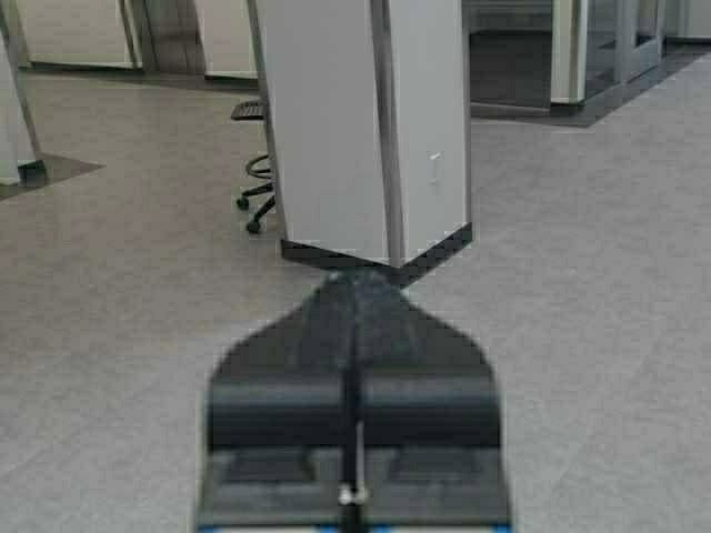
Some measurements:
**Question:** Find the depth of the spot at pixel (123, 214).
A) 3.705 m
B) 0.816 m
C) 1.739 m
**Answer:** A

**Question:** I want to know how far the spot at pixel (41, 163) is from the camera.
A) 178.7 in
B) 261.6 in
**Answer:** A

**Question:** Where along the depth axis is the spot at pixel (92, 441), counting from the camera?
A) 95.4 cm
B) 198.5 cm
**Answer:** B

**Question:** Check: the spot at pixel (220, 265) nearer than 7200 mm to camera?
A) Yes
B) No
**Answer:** A

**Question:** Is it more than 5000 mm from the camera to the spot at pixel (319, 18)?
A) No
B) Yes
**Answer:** A

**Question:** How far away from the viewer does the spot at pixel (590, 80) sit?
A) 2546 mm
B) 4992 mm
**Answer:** B

